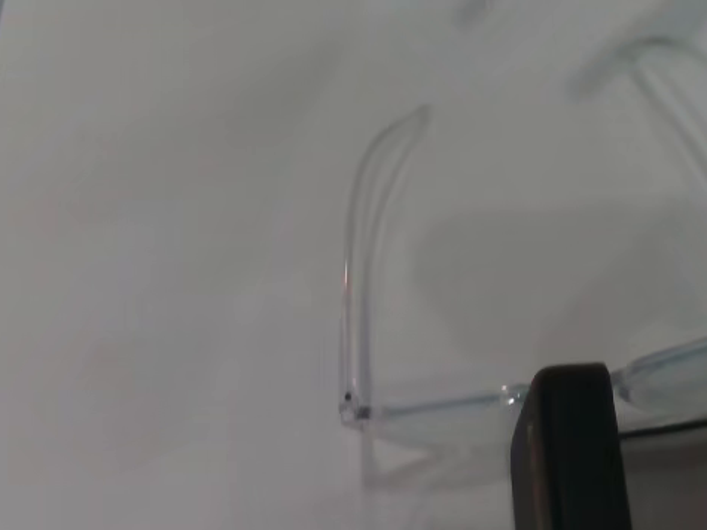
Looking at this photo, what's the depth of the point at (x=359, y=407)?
0.319 m

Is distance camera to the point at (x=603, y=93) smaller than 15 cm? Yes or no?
no

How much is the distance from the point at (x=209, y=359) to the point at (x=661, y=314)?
0.175 m

